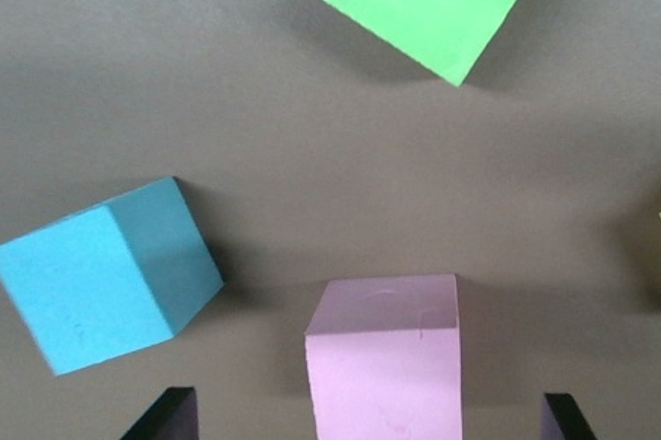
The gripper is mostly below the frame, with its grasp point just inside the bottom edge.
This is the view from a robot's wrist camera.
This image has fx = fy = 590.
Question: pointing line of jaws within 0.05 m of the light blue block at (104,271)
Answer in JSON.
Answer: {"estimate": false}

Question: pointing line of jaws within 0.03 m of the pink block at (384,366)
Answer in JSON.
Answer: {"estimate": true}

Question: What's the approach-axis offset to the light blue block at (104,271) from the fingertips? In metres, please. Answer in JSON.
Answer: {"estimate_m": 0.073}

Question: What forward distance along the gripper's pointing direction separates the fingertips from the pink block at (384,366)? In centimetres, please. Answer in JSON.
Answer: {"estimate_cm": 7.4}

